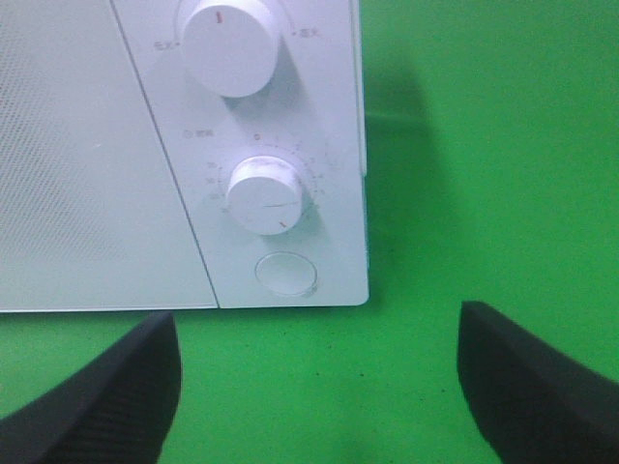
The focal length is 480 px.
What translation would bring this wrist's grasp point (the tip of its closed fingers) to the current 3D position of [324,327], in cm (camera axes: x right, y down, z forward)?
(0.4, 3.0, 18.1)

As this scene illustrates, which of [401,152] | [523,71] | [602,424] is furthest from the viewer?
[523,71]

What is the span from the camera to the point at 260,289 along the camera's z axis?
0.935 feet

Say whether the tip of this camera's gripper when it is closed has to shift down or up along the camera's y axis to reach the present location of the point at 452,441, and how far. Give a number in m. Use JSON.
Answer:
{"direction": "down", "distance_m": 0.070}

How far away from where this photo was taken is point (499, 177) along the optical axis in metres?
0.408

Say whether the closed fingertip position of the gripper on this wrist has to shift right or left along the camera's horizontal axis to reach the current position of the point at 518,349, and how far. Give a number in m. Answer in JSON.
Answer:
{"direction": "right", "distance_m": 0.035}

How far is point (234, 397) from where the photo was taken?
0.853 feet

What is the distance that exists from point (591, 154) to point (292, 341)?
0.320 m

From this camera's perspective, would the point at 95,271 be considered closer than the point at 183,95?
No

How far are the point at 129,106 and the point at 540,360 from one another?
0.635 ft

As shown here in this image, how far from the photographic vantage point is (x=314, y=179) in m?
0.235

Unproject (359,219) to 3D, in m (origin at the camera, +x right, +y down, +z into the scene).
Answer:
(0.026, 0.003, 0.249)

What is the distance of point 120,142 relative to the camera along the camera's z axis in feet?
0.755

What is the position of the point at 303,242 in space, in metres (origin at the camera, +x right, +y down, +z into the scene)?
(-0.004, 0.015, 0.260)

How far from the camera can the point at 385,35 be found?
2.312ft

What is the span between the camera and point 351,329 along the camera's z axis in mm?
294

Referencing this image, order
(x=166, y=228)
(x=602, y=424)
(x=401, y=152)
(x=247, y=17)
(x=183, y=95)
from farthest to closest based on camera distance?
(x=401, y=152), (x=166, y=228), (x=183, y=95), (x=247, y=17), (x=602, y=424)

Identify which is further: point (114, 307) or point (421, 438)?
point (114, 307)

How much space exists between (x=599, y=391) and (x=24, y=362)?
30.0 centimetres

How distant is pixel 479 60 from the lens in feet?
1.993

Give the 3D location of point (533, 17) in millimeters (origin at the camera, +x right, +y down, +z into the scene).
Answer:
(327, -288, 715)

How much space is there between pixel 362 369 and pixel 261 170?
12.8cm

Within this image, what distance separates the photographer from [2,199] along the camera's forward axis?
25.6 cm

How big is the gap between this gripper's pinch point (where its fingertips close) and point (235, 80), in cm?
12.3

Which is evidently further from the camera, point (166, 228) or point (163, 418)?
point (166, 228)

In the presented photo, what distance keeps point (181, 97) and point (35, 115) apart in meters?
0.071

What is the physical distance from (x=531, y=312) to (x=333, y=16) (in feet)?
0.695
